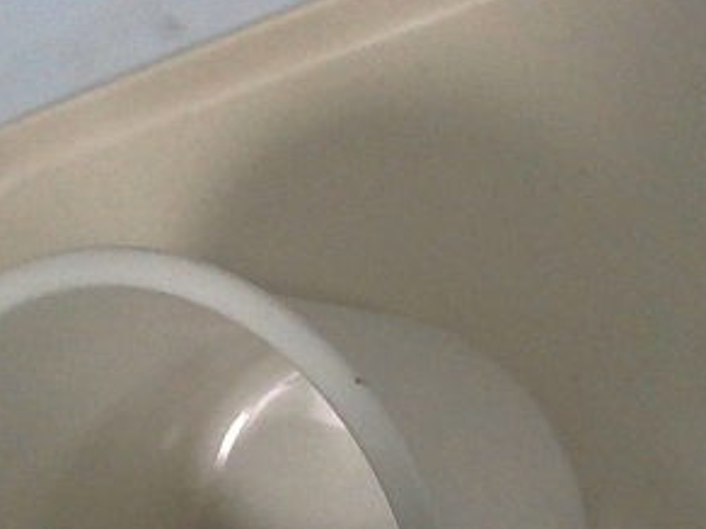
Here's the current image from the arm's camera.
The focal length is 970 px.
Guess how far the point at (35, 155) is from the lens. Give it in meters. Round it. 0.24 m
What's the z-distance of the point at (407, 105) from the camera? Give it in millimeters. 212 mm
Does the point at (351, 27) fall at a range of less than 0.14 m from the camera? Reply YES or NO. NO
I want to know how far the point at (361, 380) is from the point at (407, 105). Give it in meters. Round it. 0.13 m
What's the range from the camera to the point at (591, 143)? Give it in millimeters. 196 mm
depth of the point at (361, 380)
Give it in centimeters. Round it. 9 cm
